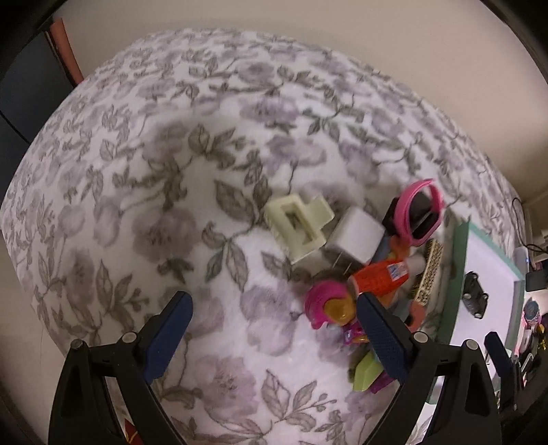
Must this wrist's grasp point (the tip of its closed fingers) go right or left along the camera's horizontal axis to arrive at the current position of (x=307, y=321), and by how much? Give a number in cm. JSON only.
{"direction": "right", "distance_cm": 3.1}

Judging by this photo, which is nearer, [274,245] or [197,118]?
[274,245]

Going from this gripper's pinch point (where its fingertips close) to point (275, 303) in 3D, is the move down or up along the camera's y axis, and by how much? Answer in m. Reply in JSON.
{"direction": "down", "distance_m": 0.025}

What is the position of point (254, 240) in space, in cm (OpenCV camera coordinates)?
(-1.6, 0.5, 19.1)

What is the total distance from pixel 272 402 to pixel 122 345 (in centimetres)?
15.7

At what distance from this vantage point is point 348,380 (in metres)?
0.162

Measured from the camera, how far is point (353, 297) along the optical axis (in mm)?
148

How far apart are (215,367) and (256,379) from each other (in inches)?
1.48

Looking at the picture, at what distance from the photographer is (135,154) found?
0.679ft

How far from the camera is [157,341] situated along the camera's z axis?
2.71 inches

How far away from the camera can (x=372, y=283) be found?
0.490 ft

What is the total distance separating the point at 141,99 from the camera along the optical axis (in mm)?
236

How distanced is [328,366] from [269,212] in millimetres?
152

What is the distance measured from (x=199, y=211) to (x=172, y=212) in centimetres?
2.8

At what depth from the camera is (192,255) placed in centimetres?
18.3

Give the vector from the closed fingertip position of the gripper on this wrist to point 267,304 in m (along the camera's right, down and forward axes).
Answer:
(-0.005, 0.025, 0.047)

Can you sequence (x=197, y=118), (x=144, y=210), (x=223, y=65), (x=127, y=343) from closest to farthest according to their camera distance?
1. (x=127, y=343)
2. (x=144, y=210)
3. (x=197, y=118)
4. (x=223, y=65)

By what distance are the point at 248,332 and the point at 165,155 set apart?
0.684 feet

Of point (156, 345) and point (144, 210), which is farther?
point (144, 210)

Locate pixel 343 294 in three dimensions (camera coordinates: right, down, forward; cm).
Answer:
(5.2, 4.3, 14.5)

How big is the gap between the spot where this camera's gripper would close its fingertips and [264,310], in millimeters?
55

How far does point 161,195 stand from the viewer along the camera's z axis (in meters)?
0.196

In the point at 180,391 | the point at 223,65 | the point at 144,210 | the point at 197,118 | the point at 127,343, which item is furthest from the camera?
the point at 223,65

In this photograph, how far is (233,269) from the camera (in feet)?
0.600

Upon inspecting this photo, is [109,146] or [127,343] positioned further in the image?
[109,146]

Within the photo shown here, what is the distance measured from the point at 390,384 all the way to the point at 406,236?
0.163 meters

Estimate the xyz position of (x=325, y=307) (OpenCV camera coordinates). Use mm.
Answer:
(38, 52, 142)
